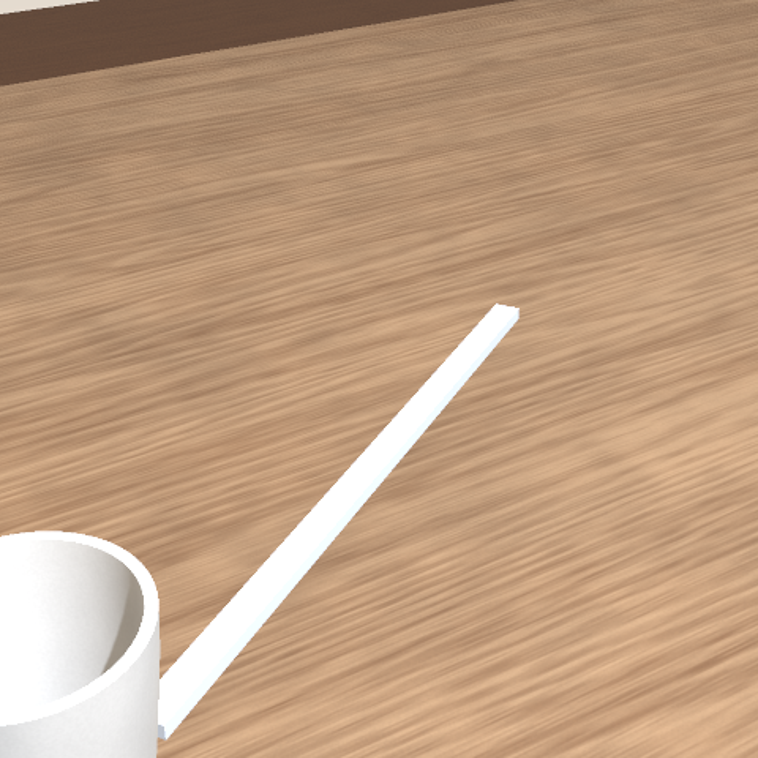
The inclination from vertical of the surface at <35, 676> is 7°.
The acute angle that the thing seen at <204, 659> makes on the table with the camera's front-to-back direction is 25°.
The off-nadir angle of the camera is 60°.
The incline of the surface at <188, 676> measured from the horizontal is 0°.
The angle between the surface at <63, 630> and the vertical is 6°.
